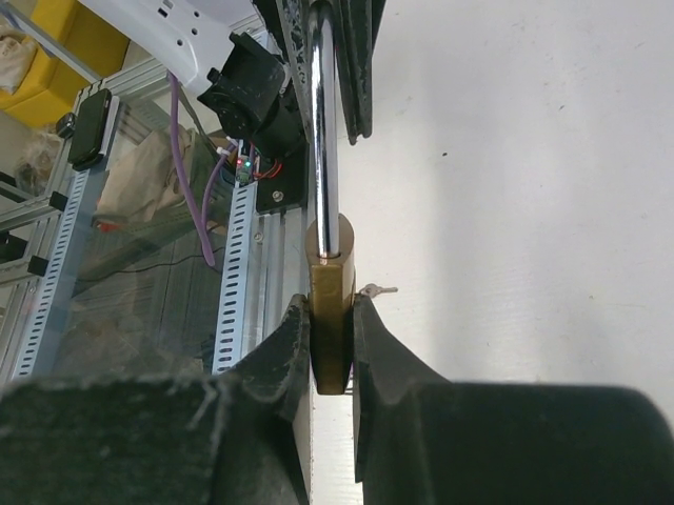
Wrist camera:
How far back from the lens is the surface at (144, 155)? A rough figure will do. Reply in plain English. -> The depth is 96 cm.
Guess how far the surface at (521, 326) is from the lens. A rough figure will do. Reply in plain English. -> 34 cm from the camera.
Estimate how far from the lens the surface at (150, 205) is. A rough figure will do. Reply in plain English. -> Approximately 88 cm.
Depth to the surface at (527, 180), please. A rough figure will do. Reply in plain English. -> Maybe 39 cm.
Find the distance between the surface at (344, 25) and the camera. A rough figure will do. Reply in plain English. -> About 11 cm.
Based on this photo, what's the distance between the surface at (344, 25) and the surface at (440, 175)? A rough figure will do. Reply in plain English. -> I get 33 cm.
How much distance separates the camera from the surface at (440, 175)? A rough figure will do. Reply in plain English. -> That's 43 cm.
Where along the depth axis is the surface at (3, 198), counting from the camera? A rough figure will do. Reply in plain English. -> It's 211 cm away.
